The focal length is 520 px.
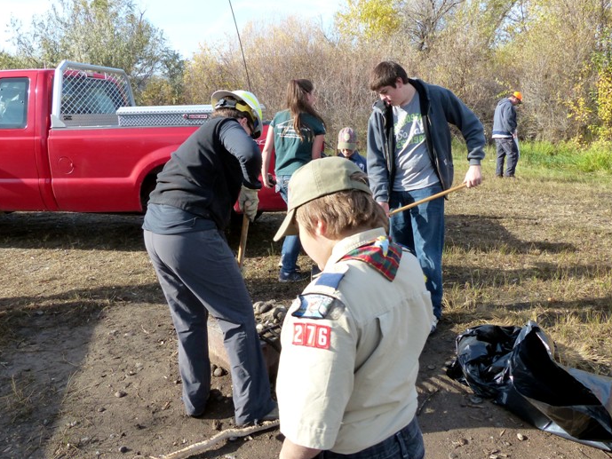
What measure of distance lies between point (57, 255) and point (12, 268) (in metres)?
0.53

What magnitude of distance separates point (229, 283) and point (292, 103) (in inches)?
88.6

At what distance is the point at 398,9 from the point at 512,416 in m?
34.2

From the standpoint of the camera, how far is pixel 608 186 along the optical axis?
386 inches

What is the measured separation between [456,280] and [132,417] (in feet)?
10.2

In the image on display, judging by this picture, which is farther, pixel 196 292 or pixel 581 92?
pixel 581 92

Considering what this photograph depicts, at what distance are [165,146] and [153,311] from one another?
1.94m

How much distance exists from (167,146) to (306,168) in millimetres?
4449

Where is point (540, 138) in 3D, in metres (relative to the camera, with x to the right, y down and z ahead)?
(7.46, -2.91, 16.47)

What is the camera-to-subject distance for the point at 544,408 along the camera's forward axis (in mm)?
2622

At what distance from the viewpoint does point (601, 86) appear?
1452 cm

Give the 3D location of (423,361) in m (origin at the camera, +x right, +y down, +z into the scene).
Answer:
(0.78, 0.88, 3.46)

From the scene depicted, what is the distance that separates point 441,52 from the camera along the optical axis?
1838 cm

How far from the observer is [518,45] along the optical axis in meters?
19.8

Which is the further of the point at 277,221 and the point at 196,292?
the point at 277,221

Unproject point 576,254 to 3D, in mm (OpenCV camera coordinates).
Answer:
(2879, 263, 5518)

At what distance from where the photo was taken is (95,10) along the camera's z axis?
2380cm

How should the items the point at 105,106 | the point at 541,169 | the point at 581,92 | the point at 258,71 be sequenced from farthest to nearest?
the point at 258,71 → the point at 581,92 → the point at 541,169 → the point at 105,106

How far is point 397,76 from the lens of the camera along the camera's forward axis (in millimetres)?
3415

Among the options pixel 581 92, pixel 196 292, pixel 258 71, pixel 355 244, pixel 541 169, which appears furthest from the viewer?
pixel 258 71

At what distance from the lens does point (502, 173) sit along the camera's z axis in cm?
1081

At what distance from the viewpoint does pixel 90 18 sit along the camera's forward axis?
23.3m

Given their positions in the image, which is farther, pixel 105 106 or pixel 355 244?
pixel 105 106
